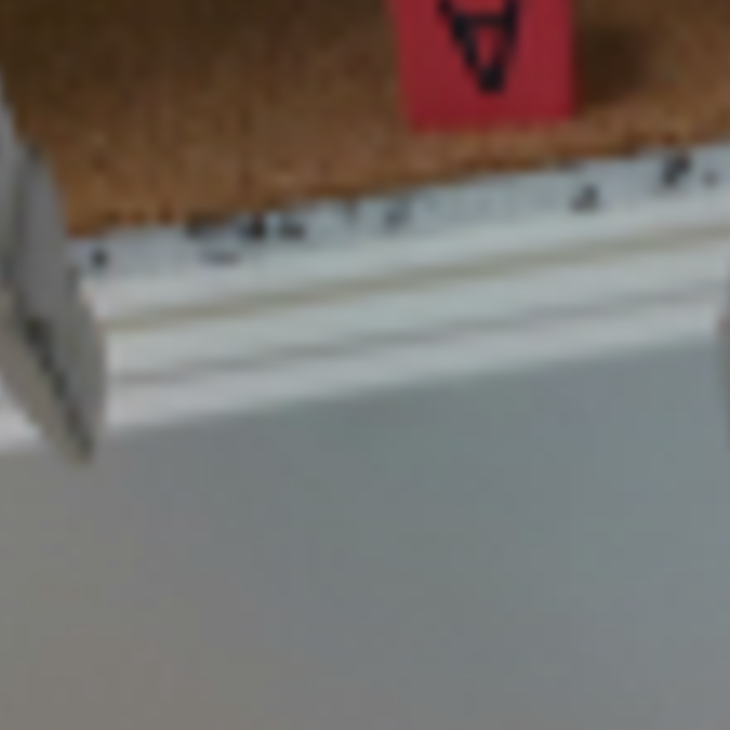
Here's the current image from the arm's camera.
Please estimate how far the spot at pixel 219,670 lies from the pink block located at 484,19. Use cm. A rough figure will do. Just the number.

13

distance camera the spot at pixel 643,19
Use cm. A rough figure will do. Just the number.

31

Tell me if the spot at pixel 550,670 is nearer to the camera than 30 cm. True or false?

True.

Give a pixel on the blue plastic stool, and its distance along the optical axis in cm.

Not visible.

